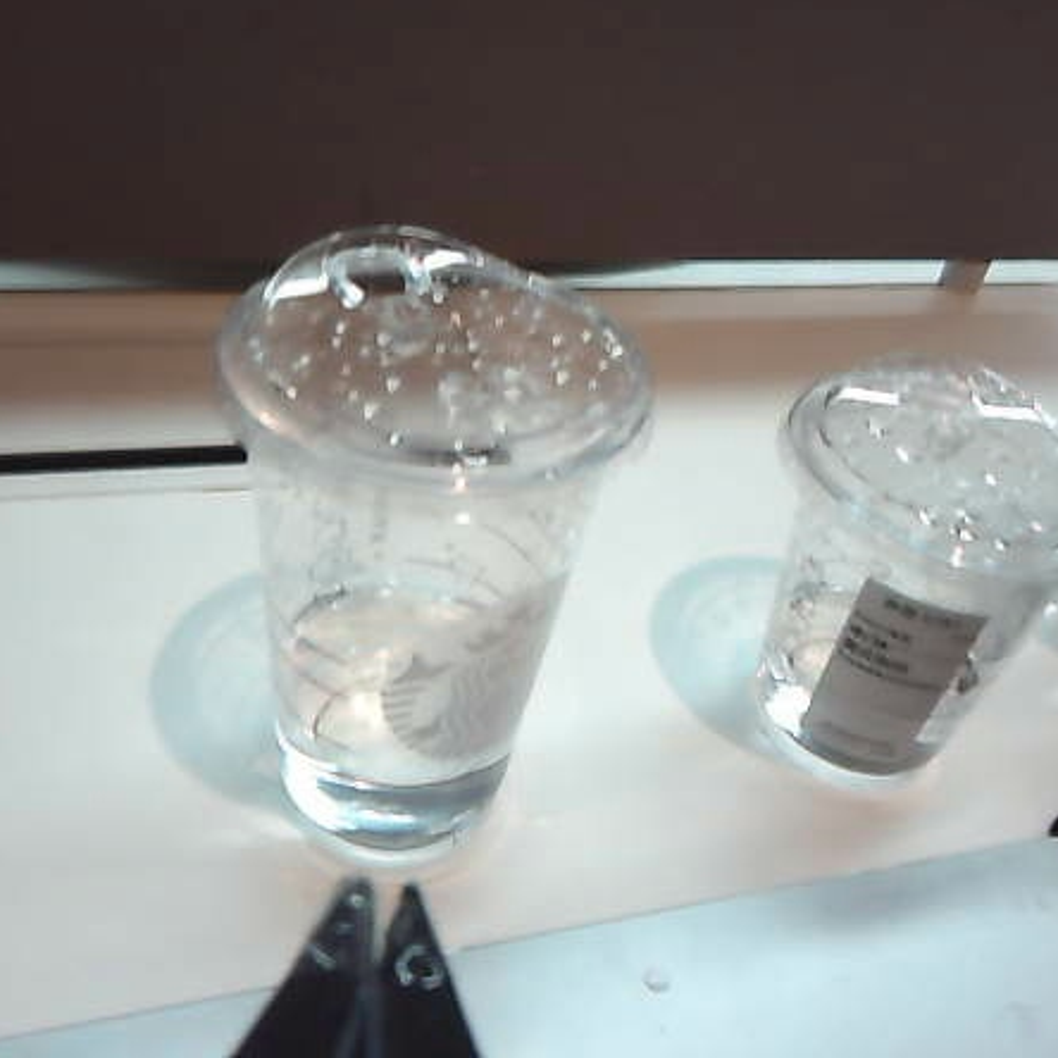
**Question:** Hey, how wide's the labelled neighbour? Give it in meters. Just the number.
**Answer:** 0.083

**Question:** Compute the real length of the labelled neighbour. Give it in meters. Just the number.
**Answer:** 0.126

**Question:** Give an estimate of the distance between the coffee cup near (430, 544) and the lid near (434, 358). Give it in meters. Just the number.
**Answer:** 0.041

